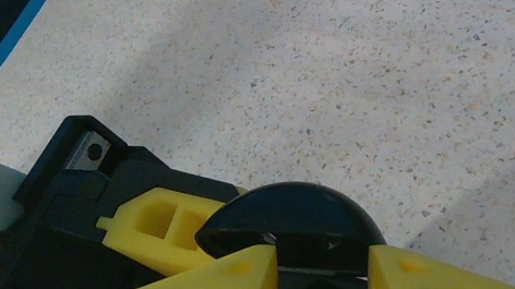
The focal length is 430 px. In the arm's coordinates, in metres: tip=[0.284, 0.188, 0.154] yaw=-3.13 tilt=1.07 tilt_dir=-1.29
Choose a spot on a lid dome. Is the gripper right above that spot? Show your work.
Lid dome: at (292, 224)
Where the gripper would land: (329, 269)
Gap right in the image ≈ -0.004 m
Gap up in the image ≈ 0.008 m
Image right, in the arm's axes = (cos(yaw), sin(yaw)) = (cos(-3.13), sin(-3.13)) = (-1.000, -0.012)
Image up, in the arm's axes = (-sin(yaw), cos(yaw)) = (0.012, -1.000)
Move = gap right × image right + gap up × image up = -0.004 × (-1.000, -0.012) + 0.008 × (0.012, -1.000) = (0.004, -0.008) m
New position = tip + move = (0.284, 0.188) + (0.004, -0.008) = (0.288, 0.180) m
Length of the move = √(0.004² + (-0.008)²) = 0.009 m
Lined up (within 0.02 m)? 0.009 < 0.02, so yes
